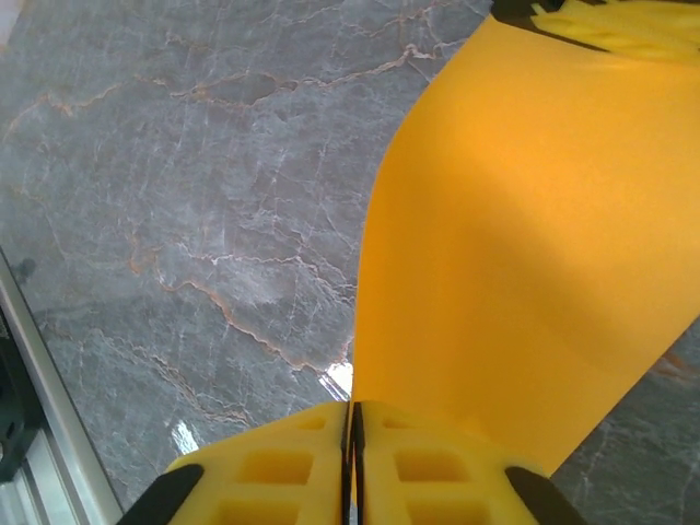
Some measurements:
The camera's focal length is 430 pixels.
need distance the orange paper at <525, 242> to the point at <383, 162>
Options: 0.06 m | 0.10 m
0.06 m

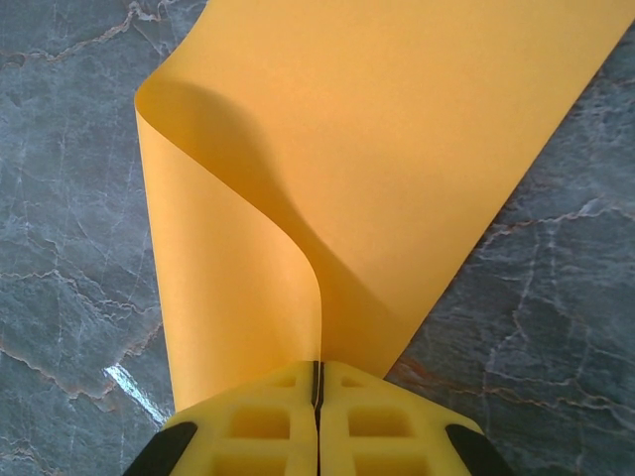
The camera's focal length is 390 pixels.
need distance the sheet at <397, 149> to the point at <577, 178>
Options: 0.04 m | 0.02 m | 0.07 m
0.04 m

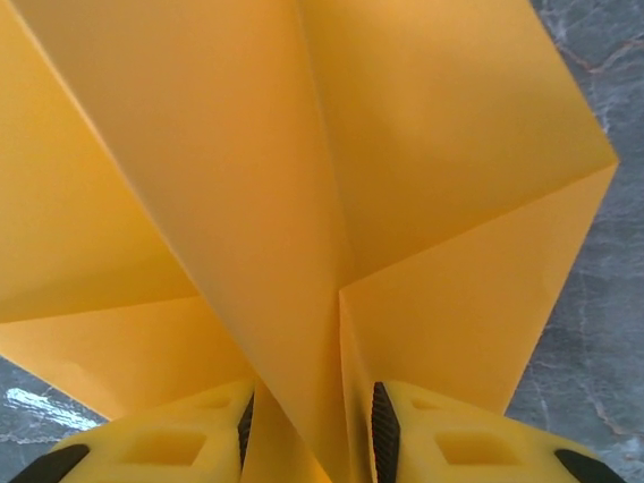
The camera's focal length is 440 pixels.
need distance the point at <404, 67> to the point at <82, 172>
Options: 0.04 m | 0.27 m | 0.07 m | 0.14 m
0.07 m

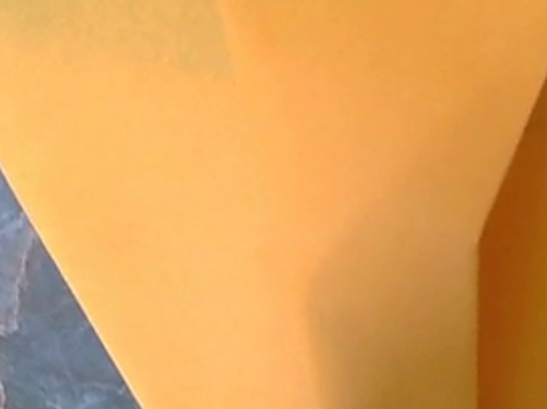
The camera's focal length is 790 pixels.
need distance the point at <112, 399> to the orange paper at <360, 166>
Options: 0.06 m | 0.09 m | 0.14 m | 0.04 m
0.06 m

